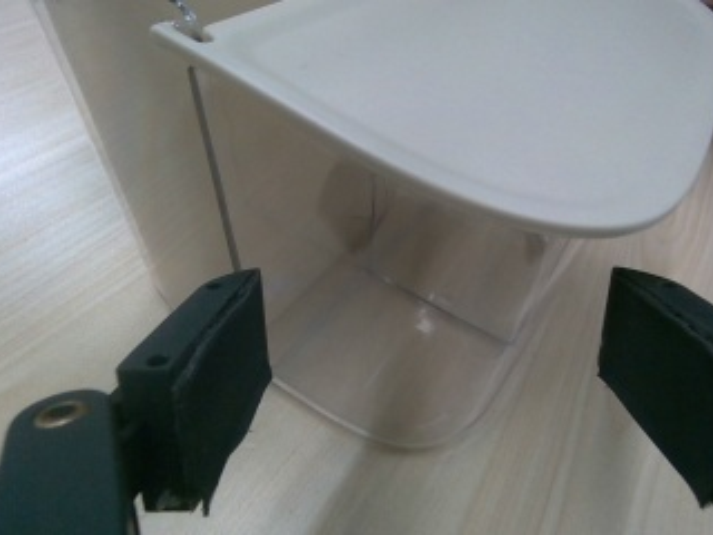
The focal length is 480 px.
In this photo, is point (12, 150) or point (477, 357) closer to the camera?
point (477, 357)

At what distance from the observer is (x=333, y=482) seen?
154 millimetres

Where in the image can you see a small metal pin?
[186,21]

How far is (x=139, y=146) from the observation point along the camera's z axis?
127 millimetres

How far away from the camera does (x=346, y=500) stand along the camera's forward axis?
0.491 ft

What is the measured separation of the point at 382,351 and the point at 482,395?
41 mm

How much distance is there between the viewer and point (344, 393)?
6.85 inches

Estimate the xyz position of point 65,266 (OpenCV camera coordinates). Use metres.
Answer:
(-0.122, 0.000, 0.210)

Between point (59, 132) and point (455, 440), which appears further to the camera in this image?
point (59, 132)

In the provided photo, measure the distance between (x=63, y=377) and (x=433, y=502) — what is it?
0.439 ft

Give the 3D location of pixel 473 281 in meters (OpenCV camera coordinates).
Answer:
(0.053, 0.007, 0.214)

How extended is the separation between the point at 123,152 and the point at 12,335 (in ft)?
0.327

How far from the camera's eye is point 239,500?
149mm

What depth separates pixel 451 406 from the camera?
0.565ft

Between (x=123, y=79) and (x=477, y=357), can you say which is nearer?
(x=123, y=79)

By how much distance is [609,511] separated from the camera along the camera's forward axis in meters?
0.150

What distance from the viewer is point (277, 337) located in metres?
0.189
